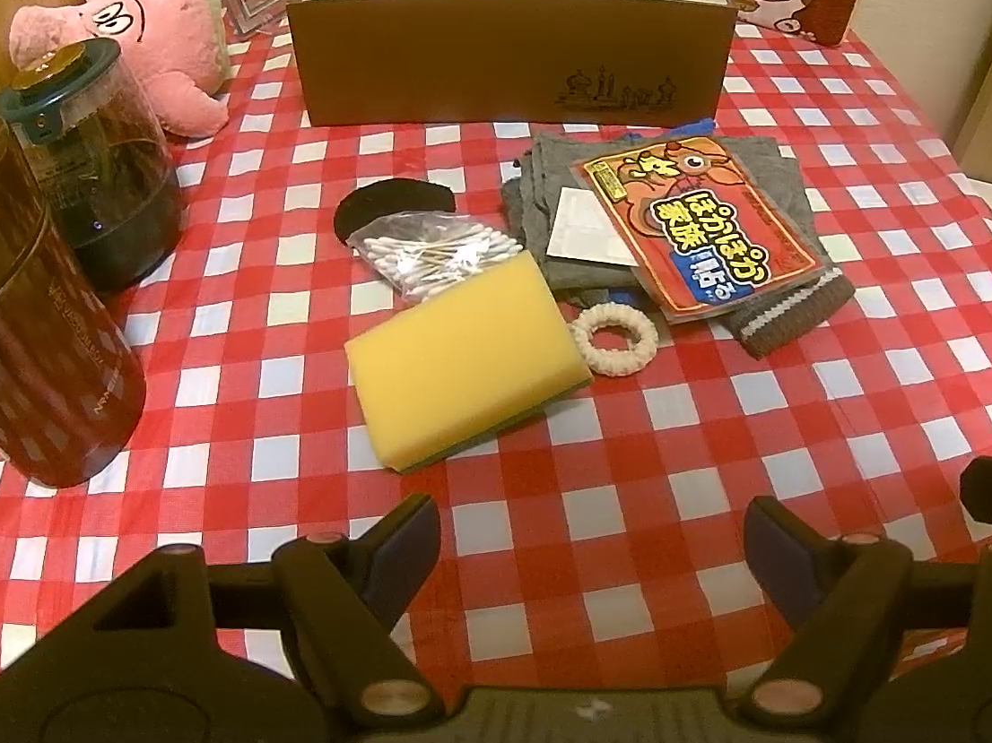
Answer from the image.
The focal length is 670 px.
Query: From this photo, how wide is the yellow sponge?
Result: 7.4 cm
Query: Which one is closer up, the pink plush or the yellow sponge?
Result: the yellow sponge
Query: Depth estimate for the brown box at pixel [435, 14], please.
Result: 43.6 cm
